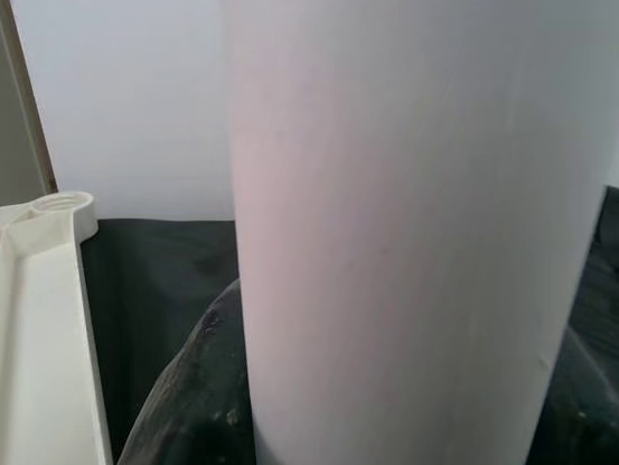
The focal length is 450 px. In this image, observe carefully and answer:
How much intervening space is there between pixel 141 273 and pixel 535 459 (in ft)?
1.377

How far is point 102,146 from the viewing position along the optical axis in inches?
17.25

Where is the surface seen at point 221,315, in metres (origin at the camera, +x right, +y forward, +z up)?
(-0.013, 0.068, -0.012)

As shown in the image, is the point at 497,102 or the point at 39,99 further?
the point at 39,99

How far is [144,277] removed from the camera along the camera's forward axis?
1.406ft

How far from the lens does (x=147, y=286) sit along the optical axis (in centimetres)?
41.8

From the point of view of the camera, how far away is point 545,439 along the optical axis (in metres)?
0.058

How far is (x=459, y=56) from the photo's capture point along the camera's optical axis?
0.046 m

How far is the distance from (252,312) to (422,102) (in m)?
0.032

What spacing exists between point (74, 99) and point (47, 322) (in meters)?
0.210

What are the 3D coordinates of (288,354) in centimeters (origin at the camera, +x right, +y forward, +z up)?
(-0.3, 5.4, -1.5)

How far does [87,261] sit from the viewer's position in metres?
0.451

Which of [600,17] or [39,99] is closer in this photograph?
[600,17]

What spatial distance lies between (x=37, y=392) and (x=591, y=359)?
1.011 feet

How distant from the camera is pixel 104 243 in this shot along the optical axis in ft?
1.519

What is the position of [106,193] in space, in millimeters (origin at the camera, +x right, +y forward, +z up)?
(-199, 449, 38)

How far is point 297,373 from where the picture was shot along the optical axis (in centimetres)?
5.4

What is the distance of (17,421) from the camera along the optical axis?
0.851ft

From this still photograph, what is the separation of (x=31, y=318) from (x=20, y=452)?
13.7cm

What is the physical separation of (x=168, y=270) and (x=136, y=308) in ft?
0.168

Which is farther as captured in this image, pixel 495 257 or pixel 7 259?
pixel 7 259
